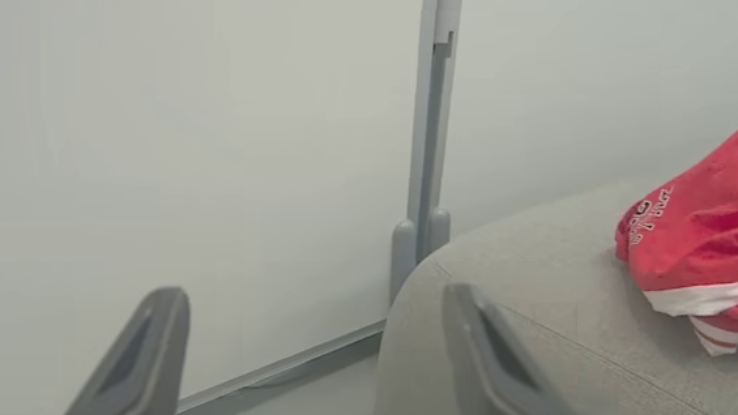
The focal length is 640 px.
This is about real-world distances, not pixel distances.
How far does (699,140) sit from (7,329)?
1.444 meters

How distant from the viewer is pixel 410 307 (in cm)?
63.7

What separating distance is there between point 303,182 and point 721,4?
101.4cm

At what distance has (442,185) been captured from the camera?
990 mm

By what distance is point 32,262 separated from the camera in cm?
62.0

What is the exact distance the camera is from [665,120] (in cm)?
136.4

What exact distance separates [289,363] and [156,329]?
839mm

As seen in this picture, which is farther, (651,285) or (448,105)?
(448,105)

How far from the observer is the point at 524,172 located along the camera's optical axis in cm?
111.6

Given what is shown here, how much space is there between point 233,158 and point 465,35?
387 millimetres

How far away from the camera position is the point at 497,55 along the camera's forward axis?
0.972m

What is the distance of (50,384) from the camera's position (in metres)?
0.672

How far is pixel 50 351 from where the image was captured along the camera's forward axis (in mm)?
661

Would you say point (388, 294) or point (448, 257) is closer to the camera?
point (448, 257)

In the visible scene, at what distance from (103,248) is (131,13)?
0.798ft

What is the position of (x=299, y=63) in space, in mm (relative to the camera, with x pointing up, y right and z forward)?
(168, -81, 756)

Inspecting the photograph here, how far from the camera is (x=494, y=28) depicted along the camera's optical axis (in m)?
0.949

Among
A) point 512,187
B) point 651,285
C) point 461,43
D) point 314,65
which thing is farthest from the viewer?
point 512,187

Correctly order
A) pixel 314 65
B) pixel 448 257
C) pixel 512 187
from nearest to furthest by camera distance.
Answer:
pixel 448 257 → pixel 314 65 → pixel 512 187

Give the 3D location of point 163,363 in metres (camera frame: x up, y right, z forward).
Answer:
(-0.022, -0.029, 0.086)

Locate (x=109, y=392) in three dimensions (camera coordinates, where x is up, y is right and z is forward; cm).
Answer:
(-2.4, -3.4, 8.0)

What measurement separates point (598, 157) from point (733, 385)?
86.8 cm

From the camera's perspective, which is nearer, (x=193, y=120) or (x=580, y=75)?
(x=193, y=120)
